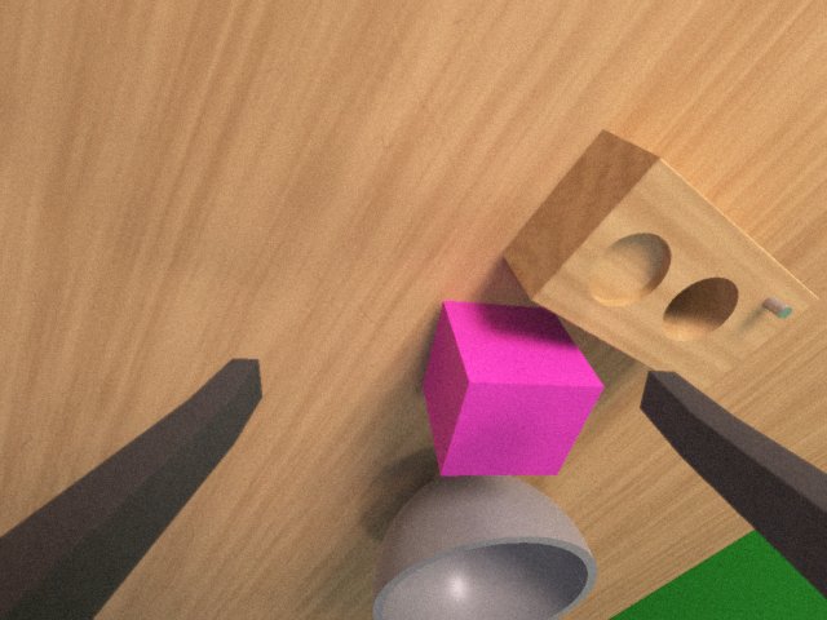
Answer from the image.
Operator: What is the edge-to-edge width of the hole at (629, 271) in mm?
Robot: 25 millimeters
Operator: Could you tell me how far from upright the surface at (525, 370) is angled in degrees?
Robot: 0°
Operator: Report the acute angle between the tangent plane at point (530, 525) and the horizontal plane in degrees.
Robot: 88°
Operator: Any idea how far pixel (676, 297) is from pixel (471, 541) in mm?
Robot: 123 millimeters
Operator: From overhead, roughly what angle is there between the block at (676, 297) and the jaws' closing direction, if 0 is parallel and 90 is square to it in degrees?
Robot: 32°
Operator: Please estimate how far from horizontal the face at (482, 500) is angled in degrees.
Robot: 74°
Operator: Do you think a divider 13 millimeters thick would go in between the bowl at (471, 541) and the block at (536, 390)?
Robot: Yes
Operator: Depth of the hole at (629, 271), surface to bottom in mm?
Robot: 4 millimeters
